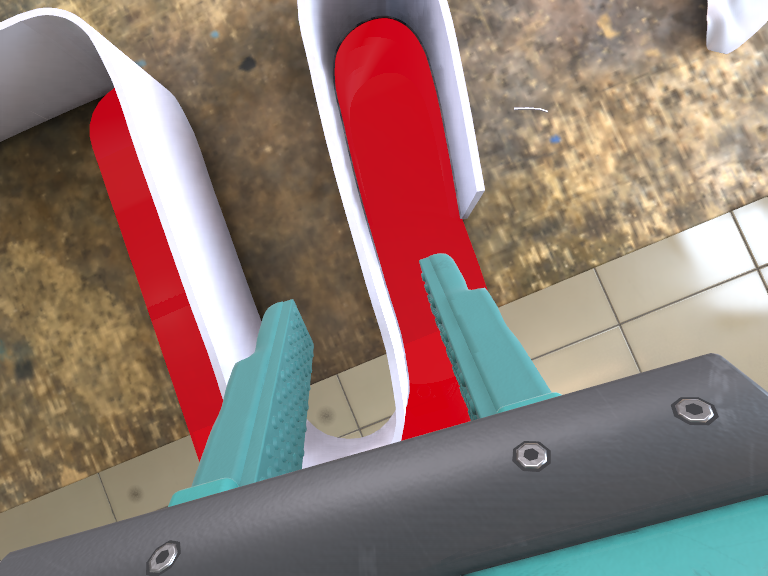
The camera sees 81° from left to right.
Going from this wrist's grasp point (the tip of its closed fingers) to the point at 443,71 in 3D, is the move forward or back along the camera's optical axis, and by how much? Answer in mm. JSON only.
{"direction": "forward", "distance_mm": 42}

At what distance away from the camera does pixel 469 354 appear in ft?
0.32

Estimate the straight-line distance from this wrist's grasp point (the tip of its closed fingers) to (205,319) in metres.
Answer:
0.07

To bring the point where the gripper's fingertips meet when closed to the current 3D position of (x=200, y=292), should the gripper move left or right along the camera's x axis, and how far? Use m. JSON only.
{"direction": "left", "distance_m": 0.067}

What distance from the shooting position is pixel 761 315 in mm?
929

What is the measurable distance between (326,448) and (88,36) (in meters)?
0.21

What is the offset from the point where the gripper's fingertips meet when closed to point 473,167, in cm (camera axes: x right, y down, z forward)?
(4.0, -5.0, 1.4)

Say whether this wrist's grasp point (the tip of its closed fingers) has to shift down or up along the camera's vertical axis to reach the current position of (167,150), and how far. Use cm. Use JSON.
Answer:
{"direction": "up", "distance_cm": 6.6}

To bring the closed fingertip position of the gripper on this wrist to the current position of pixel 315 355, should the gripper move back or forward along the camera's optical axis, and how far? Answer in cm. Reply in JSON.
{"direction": "forward", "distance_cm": 7.8}

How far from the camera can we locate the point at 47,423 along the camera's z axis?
24.0cm

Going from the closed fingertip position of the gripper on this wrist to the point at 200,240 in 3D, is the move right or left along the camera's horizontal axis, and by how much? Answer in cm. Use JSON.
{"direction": "left", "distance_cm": 7.4}

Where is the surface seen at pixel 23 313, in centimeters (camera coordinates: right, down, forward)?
(-19.6, 1.4, 24.3)

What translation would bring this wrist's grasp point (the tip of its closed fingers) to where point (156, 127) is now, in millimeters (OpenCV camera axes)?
(-93, -75, 42)

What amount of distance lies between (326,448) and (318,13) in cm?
19.5

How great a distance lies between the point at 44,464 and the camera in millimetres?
240

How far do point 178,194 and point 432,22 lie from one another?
0.13 metres

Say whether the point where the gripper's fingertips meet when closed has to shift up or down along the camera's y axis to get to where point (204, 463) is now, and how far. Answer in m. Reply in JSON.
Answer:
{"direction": "down", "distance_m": 0.031}

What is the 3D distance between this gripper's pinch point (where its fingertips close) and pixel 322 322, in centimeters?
8.3

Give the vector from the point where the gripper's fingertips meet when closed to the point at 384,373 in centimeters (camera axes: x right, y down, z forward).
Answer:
(0.8, 18.4, 83.4)

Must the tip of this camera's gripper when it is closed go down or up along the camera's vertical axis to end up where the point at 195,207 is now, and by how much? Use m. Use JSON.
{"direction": "up", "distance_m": 0.042}
